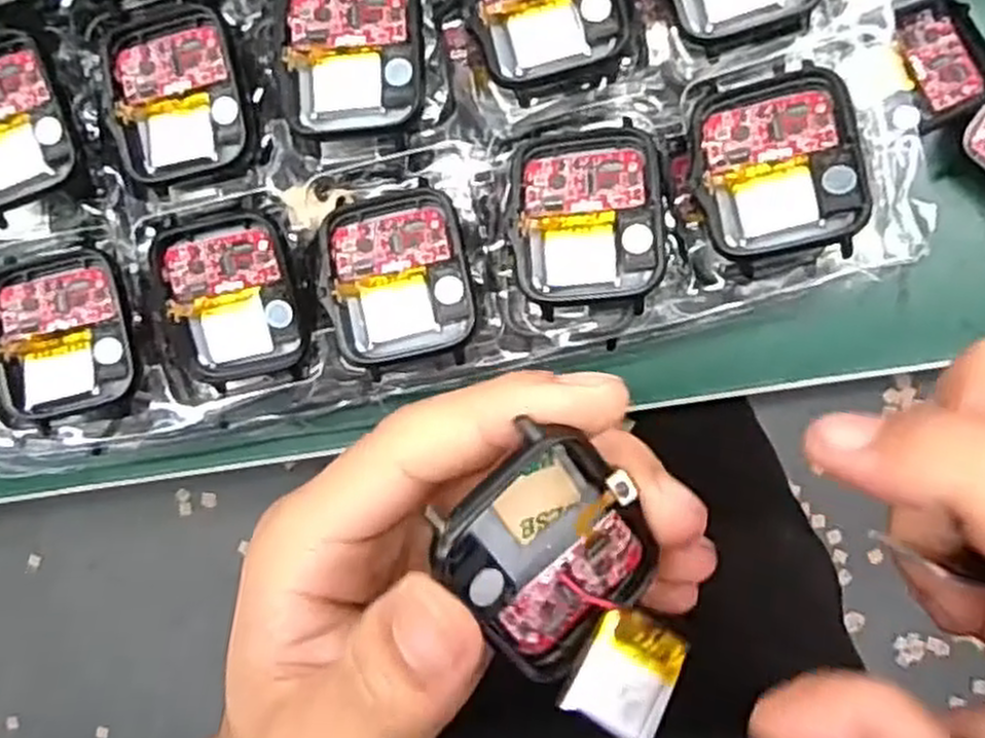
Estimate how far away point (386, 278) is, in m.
0.211
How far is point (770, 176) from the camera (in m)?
0.193
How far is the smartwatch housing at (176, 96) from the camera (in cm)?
22.2
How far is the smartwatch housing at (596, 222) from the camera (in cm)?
20.8
